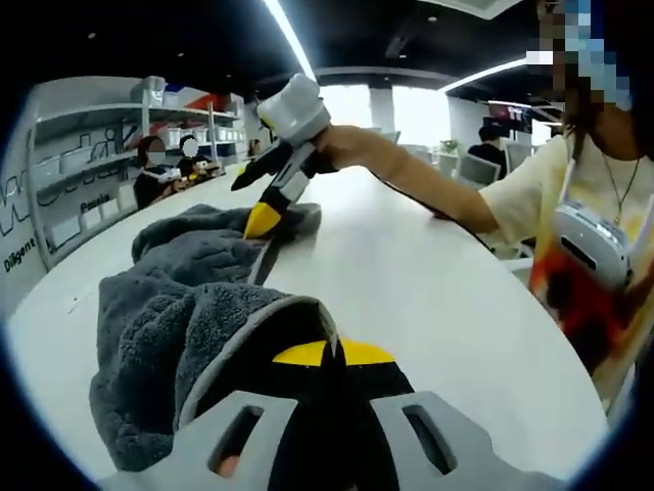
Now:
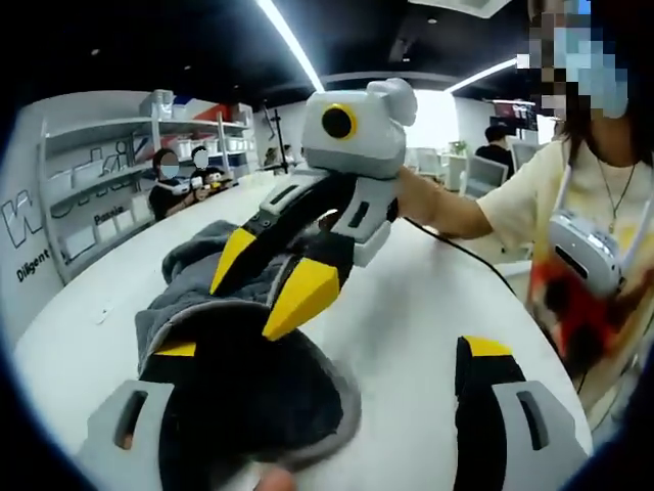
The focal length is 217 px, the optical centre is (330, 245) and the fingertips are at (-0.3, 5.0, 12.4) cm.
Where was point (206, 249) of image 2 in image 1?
[179, 227]
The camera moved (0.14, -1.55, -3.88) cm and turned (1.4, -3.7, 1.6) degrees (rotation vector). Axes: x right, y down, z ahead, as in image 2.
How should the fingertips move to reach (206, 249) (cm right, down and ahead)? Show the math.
Same point in image 1: (179, 227)
Lens distortion: too large to triangulate
Depth by eye ≈ 25.9 cm
Right of the camera ≈ -16.7 cm
Down from the camera ≈ 0.5 cm
From the fingertips = (right, down, depth) - fingertips = (-16.7, 0.5, 25.9) - (-0.3, 5.0, 12.4) = (-16.4, -4.5, 13.5) cm
Between the fingers? no
